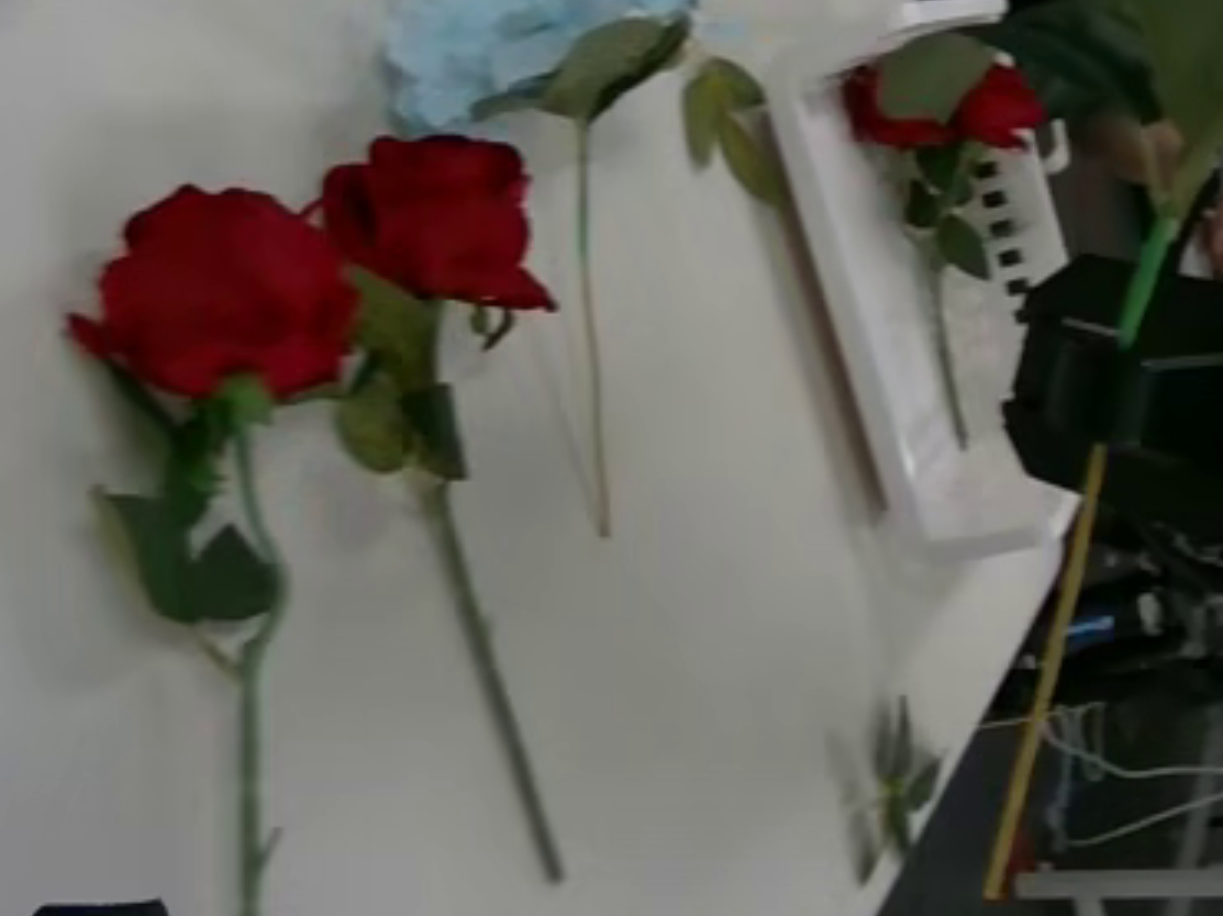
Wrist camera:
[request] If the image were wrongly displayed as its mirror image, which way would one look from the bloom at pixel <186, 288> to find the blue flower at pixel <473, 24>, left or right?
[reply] Left
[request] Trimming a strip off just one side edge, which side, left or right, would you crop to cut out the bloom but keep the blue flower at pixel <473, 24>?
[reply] Left
